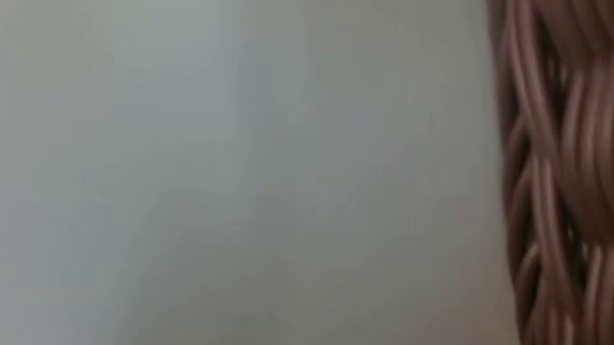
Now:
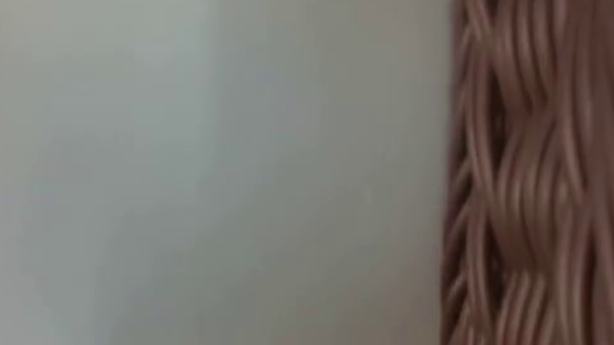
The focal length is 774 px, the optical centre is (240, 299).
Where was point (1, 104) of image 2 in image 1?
[61, 67]
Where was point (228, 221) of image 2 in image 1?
[317, 199]
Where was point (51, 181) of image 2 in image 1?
[118, 156]
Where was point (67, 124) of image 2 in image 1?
[136, 89]
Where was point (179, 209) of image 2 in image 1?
[261, 186]
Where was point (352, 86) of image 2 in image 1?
[460, 39]
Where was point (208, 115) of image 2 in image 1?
[295, 76]
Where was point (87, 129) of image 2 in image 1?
[159, 95]
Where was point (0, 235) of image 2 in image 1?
[62, 219]
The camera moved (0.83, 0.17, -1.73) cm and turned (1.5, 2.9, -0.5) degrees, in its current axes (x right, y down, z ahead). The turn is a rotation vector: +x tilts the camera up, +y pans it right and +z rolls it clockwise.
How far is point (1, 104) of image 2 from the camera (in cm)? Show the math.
Match in image 1: (61, 67)
Lens distortion: small
Without the rotation = (61, 67) rotated by (-1.5, -2.9, 0.5) degrees = (23, 84)
Disparity in x = 23 − 1 = 22 px
Pixels from centre = 23 − 240 = -217 px
Depth = (focal length × move right − pixels from centre × move ahead) ÷ disparity = (774 × 0.83 − (-217) × (-1.73)) ÷ 22 = (642.42 − 375.41) ÷ 22 = 267.01 ÷ 22 = 12.1 cm
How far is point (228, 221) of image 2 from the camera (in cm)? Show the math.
Match in image 1: (317, 199)
Lens distortion: small
Without the rotation = (317, 199) rotated by (-1.5, -2.9, 0.5) degrees = (278, 220)
Disparity in x = 278 − 228 = 50 px
Pixels from centre = 278 − 240 = 38 px
Depth = (focal length × move right − pixels from centre × move ahead) ÷ disparity = (774 × 0.83 − 38 × (-1.73)) ÷ 50 = (642.42 − (-65.74)) ÷ 50 = 708.16 ÷ 50 = 14.2 cm
